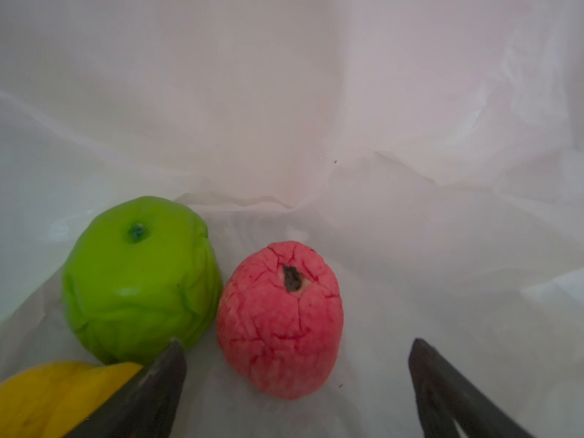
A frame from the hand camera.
To crop this photo so the red fruit at (x=279, y=322) is cut out but the bumpy green fruit at (x=139, y=277) stays in, which side should be trimmed: left or right?
right
For a vector drawn from the bumpy green fruit at (x=139, y=277) to the red fruit at (x=279, y=322) in image coordinates, does its horizontal component point left or right?
right
